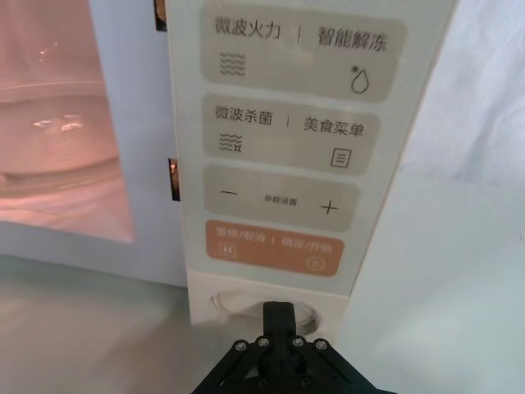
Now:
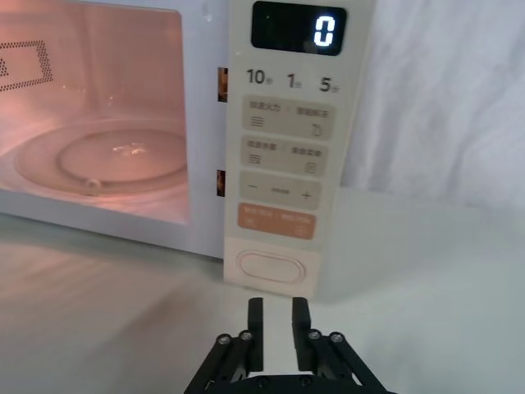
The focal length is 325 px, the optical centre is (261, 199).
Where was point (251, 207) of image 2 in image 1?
[228, 227]
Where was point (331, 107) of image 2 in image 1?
[397, 25]
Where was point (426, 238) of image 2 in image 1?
[462, 234]
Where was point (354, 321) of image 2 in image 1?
[390, 379]
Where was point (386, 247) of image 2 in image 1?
[415, 250]
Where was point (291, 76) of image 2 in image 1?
out of view
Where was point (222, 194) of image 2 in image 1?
[179, 199]
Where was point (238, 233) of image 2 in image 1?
[208, 266]
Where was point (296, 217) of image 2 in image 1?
[308, 242]
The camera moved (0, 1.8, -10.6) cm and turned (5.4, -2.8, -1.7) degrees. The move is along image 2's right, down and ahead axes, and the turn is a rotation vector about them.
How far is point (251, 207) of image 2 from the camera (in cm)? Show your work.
In image 1: (228, 227)
Lens distortion: small
With the camera's turn undone = (228, 227) rotated by (-5.4, 2.8, 1.7) degrees = (242, 257)
Parallax in y = 257 - 207 = 50 px
Pixels from centre = 257 - 199 = 58 px
Depth = (focal length * move down - pixels from centre * move ahead) / parallax = (325 * 1.8 - 58 * (-10.6)) / 50 = (585 - (-614.8)) / 50 = 1199.8 / 50 = 24.0 cm
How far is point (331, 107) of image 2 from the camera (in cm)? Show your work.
In image 1: (397, 25)
Lens distortion: small
With the camera's turn undone = (397, 25) rotated by (-5.4, 2.8, 1.7) degrees = (414, 64)
Parallax in x = 414 - 331 = 83 px
Pixels from centre = 414 - 261 = 153 px
Depth = (focal length * move right - pixels from centre * move ahead) / parallax = (325 * 0 - 153 * (-10.6)) / 83 = (0 - (-1621.8)) / 83 = 1621.8 / 83 = 19.5 cm
